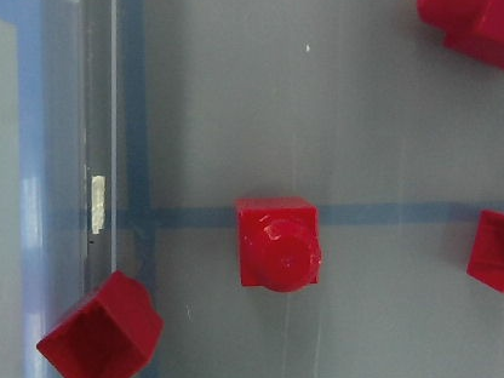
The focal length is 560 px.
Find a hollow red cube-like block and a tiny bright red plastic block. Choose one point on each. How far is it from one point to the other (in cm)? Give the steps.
Hollow red cube-like block: at (101, 334), depth ≈ 21.3 cm
Tiny bright red plastic block: at (278, 242), depth ≈ 20.8 cm
Offset in the image plane ≈ 7.5 cm
Depth offset = 21.3 - 20.8 = 0.5 cm
Straight-line distance = sqrt(offset in the image plane^2 + depth offset^2) = sqrt(7.5^2 + 0.5^2) = 7.5 cm
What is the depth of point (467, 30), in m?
0.23
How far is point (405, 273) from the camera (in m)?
0.27
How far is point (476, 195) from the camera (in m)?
0.26
